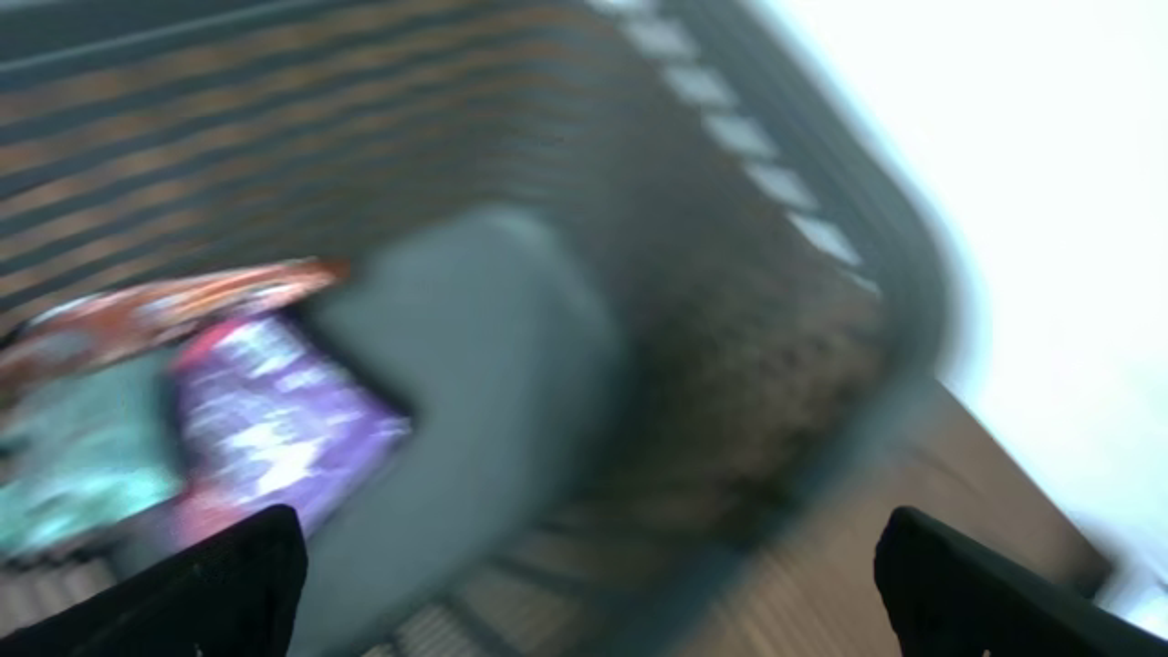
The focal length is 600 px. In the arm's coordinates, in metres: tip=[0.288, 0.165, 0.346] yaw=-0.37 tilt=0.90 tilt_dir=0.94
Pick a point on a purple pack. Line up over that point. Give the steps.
Purple pack: at (289, 431)
Where the gripper would land: (428, 567)
Error right in the picture ~ -0.088 m
Error up in the picture ~ 0.069 m
Picture right, in the arm's axes = (cos(yaw), sin(yaw)) = (cos(-0.37), sin(-0.37)) = (0.932, -0.362)
Picture up, in the arm's axes = (-sin(yaw), cos(yaw)) = (0.362, 0.932)
Move = error right * picture right + error up * picture up = -0.088 * (0.932, -0.362) + 0.069 * (0.362, 0.932) = (-0.057, 0.096) m
Goal = tip + move = (0.288, 0.165) + (-0.057, 0.096) = (0.231, 0.261) m
Distance to move = sqrt((-0.057)**2 + 0.096**2) = 0.112 m
Lined up already (within 0.02 m)? 0.112 >= 0.02, so no
